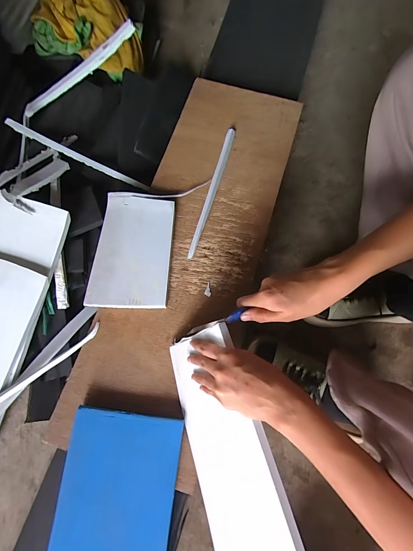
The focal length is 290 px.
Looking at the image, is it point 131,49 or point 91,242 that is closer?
point 91,242

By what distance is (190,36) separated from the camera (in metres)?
0.746

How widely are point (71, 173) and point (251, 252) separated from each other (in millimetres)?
350

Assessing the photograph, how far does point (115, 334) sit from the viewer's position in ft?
1.489

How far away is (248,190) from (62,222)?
0.322m

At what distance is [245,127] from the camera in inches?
22.00

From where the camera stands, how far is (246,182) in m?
0.529

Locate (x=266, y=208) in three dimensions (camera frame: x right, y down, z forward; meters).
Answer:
(0.106, -0.121, 0.518)

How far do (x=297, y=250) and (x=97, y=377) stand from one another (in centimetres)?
43.6

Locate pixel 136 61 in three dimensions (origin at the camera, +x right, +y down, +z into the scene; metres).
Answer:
(-0.155, -0.471, 0.619)

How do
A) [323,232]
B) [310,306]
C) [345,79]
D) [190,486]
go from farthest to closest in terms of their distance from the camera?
[345,79] > [323,232] > [190,486] > [310,306]

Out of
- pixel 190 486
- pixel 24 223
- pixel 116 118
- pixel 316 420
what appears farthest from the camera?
pixel 116 118

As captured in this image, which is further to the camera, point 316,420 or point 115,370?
point 115,370

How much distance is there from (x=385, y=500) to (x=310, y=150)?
0.634 meters

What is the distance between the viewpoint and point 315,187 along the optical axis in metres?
0.649

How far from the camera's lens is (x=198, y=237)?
48.9 cm

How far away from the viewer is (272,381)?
0.317m

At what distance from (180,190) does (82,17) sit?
0.389m

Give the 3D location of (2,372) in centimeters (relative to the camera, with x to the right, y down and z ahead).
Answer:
(-32.5, 15.4, 45.6)

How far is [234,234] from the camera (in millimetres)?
507

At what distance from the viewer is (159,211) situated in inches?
19.32

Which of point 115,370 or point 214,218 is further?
point 214,218

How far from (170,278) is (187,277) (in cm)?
2.8
